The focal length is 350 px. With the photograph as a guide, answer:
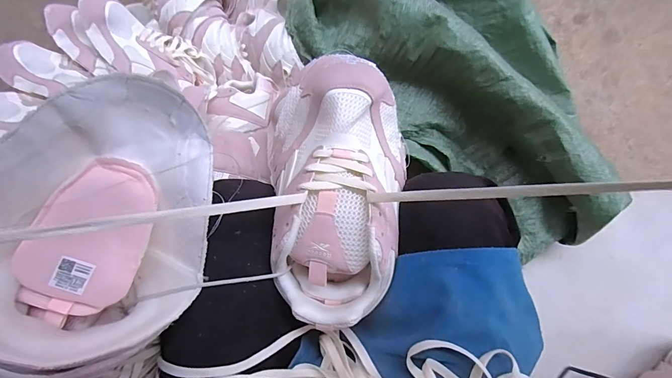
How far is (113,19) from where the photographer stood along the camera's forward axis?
552 mm

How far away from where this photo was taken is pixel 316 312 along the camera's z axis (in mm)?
313

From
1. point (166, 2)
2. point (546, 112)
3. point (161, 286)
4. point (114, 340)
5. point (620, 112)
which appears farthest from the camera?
point (620, 112)

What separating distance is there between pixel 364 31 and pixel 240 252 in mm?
507

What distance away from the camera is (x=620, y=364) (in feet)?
2.240

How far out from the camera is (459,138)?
2.247 ft

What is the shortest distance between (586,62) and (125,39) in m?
0.966

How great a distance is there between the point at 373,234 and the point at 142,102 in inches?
8.43

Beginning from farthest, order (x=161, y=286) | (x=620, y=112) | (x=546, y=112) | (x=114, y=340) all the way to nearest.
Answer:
(x=620, y=112) → (x=546, y=112) → (x=161, y=286) → (x=114, y=340)

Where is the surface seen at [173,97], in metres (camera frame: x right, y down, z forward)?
(-0.131, -0.074, 0.286)

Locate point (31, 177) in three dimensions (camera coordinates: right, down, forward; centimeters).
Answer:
(-22.7, -0.8, 26.3)

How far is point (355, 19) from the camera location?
26.33 inches

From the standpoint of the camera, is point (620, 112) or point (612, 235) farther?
point (620, 112)

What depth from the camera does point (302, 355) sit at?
36.6 centimetres

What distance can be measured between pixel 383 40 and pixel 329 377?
54.1 centimetres

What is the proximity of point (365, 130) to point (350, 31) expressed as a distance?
1.397 feet

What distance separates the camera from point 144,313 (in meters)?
0.313

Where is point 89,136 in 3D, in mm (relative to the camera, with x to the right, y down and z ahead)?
(-189, -40, 270)

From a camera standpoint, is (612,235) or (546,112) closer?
(546,112)

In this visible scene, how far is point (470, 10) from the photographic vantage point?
673mm

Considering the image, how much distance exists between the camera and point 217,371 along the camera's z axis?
306 millimetres

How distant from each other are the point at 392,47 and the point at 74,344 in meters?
0.604

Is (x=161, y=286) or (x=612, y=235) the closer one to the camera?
(x=161, y=286)
